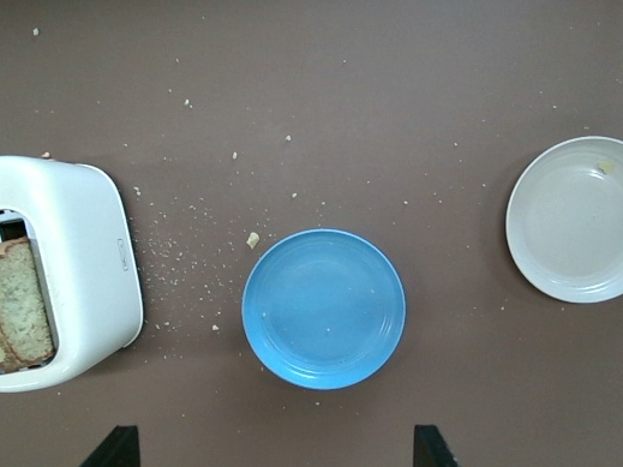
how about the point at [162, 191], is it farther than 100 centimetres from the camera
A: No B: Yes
A
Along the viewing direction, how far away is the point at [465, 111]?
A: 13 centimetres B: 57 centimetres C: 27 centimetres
B
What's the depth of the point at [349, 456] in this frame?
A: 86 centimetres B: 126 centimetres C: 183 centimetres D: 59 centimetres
D
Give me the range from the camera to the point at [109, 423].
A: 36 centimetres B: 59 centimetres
B
